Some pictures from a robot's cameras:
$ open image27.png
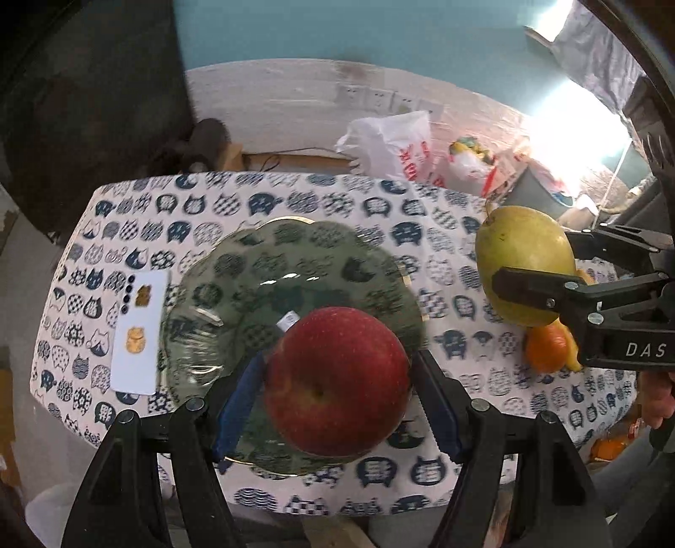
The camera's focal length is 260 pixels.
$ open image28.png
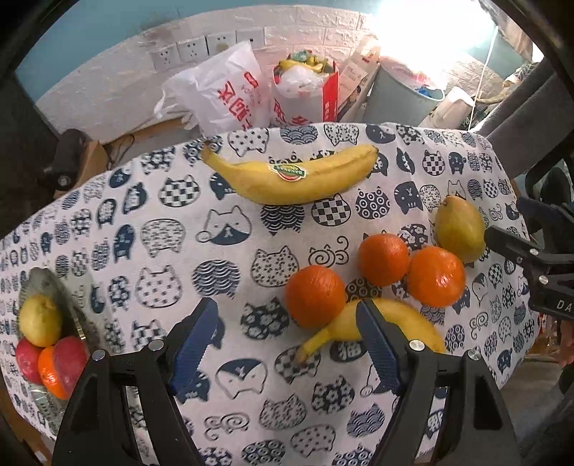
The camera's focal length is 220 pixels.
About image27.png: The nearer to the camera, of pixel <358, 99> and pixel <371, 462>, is pixel <371, 462>.
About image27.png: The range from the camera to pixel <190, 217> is thirty-two centimetres.
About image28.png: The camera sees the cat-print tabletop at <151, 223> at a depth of eighteen centimetres.
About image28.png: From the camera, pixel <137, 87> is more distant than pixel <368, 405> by thirty centimetres.
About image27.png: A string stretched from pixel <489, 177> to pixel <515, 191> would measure twenty-five centimetres.
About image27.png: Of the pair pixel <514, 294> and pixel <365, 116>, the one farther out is pixel <365, 116>.
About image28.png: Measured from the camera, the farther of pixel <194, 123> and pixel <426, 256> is pixel <194, 123>.
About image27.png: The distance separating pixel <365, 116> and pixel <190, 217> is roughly sixty-eight centimetres.
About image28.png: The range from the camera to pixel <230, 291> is eighteen centimetres.
